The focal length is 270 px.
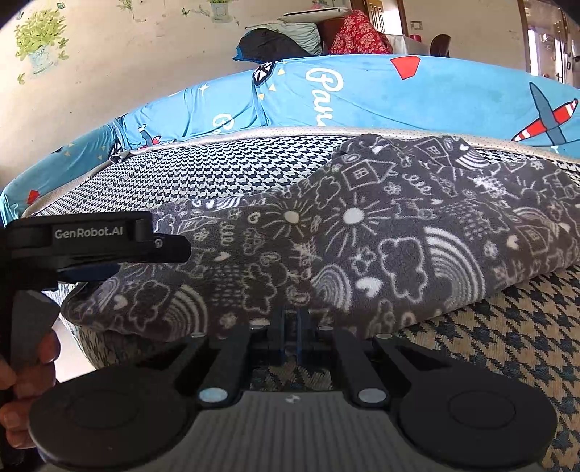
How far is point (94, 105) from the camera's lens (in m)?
1.002

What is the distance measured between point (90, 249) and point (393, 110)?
52.8 cm

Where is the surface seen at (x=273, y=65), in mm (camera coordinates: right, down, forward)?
(-44, -443, 531)

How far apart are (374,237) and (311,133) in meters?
0.413

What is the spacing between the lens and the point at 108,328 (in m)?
0.165

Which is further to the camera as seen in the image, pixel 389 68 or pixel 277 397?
pixel 389 68

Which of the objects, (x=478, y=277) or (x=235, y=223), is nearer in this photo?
(x=478, y=277)

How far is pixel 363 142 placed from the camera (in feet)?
0.845

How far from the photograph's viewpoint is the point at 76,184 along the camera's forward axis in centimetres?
70.6

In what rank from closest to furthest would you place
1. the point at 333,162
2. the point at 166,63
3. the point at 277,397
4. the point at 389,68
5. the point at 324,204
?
the point at 277,397 → the point at 324,204 → the point at 333,162 → the point at 389,68 → the point at 166,63

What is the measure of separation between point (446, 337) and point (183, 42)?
6.242ft

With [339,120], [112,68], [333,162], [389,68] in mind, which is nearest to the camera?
[333,162]

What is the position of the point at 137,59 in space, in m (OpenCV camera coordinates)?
(-0.888, -1.107, 1.066)

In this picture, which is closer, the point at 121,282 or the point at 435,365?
the point at 435,365

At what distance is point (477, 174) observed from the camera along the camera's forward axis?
0.202m

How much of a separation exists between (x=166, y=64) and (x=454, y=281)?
70.39 inches

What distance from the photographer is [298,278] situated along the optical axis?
193 mm

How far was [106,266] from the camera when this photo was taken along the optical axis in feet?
0.666

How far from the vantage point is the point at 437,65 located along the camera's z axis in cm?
36.7

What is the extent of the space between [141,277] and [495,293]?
0.274 m

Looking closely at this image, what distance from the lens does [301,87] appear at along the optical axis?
51.0 centimetres

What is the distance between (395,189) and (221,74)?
1822mm

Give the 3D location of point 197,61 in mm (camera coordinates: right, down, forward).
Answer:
(-610, -1221, 1342)
